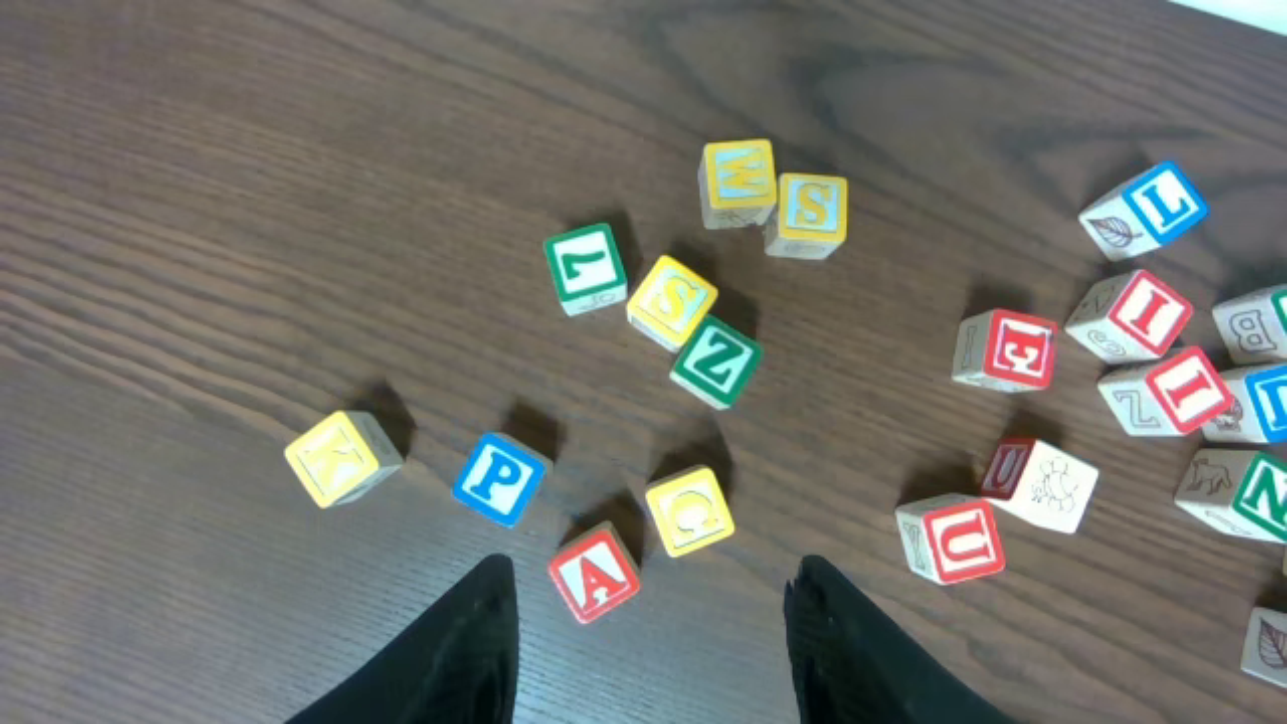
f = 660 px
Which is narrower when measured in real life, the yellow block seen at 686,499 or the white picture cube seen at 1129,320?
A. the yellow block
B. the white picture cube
A. the yellow block
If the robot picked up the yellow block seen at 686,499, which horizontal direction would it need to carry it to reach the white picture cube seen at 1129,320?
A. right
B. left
A. right
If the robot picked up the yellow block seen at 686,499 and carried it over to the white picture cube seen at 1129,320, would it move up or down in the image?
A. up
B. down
A. up
